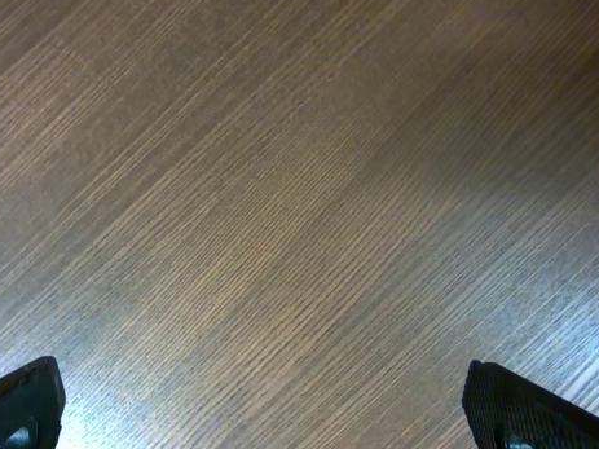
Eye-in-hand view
(1) what is distance of the spot at pixel (590, 397) to the camera
Reply in plain English.
Solution: Its depth is about 25.1 cm.
(2) What is the true 3D distance from the spot at pixel (590, 397) to the spot at pixel (54, 150)? Reply in plain English.
Solution: Approximately 35.2 cm.
(3) The spot at pixel (16, 35) and the spot at pixel (573, 324): distance? Reply in plain English.
Solution: About 38.5 cm.
(4) How far does the camera sit from the spot at pixel (26, 325)? Reply in plain English.
Solution: About 24.6 cm from the camera.
(5) What is the depth value of the spot at pixel (20, 211)? Reply in plain English.
Solution: Roughly 25.0 cm.
(6) I want to know how far the spot at pixel (16, 35) is from the camera. Reply in plain English.
Solution: Estimated at 25.6 cm.
